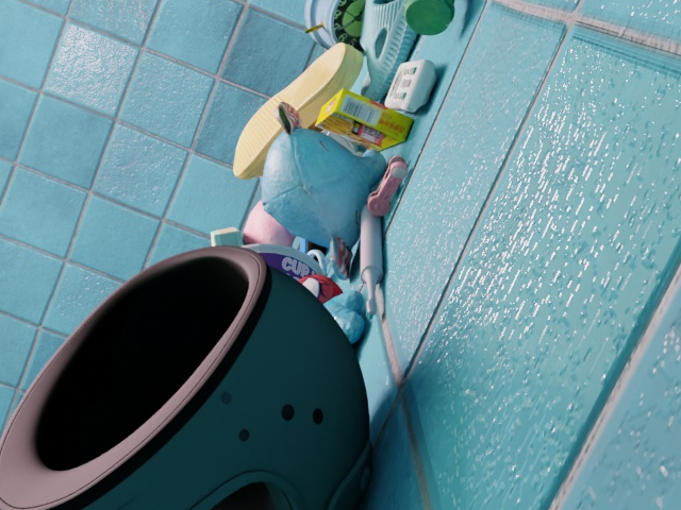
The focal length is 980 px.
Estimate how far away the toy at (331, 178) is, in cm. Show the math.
Edge pixels: (276, 111), (385, 171)
Actual size: about 12.5 cm
Size in the image = sqrt((385 - 276)^2 + (171 - 111)^2) = 124 px
Depth = focal length * actual size / size in the image = 980 * 12.5 / 124 = 98.8 cm
